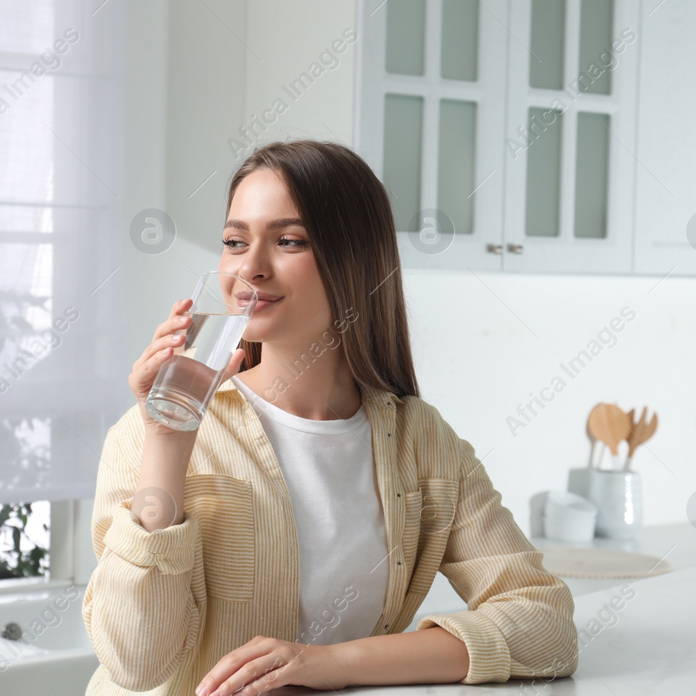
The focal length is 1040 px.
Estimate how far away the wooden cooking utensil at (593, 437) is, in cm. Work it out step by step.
Opposite edges: (597, 404), (589, 468)
Actual size: about 18.4 cm
Size in pixels = sqrt((597 - 589)^2 + (468 - 404)^2) = 64 px
Distance = focal length * actual size / size in pixels = 1040 * 18.4 / 64 = 299.0 cm
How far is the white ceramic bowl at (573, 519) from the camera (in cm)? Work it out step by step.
Opposite edges: (544, 516), (596, 516)
Actual size: about 14.0 cm
Size in pixels = 596 - 544 = 52 px
Distance = focal length * actual size / size in pixels = 1040 * 14.0 / 52 = 280.0 cm
